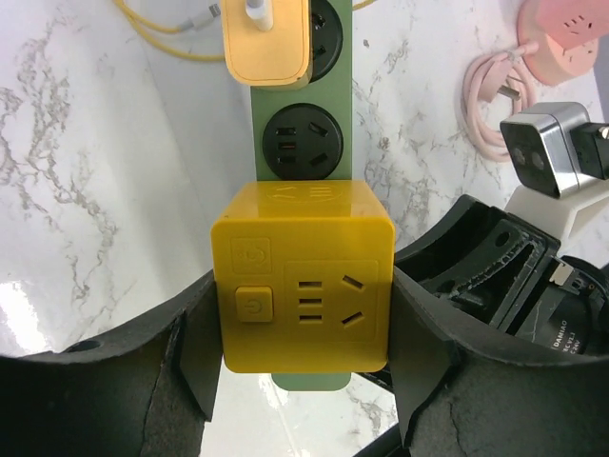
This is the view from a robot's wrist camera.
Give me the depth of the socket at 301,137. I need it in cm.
16.7 centimetres
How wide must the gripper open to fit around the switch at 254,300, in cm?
1.2 centimetres
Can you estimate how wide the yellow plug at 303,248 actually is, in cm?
5.6 centimetres
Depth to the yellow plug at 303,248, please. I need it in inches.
4.6 inches
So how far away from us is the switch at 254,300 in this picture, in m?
0.119 metres
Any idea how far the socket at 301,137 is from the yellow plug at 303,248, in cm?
6.9 centimetres
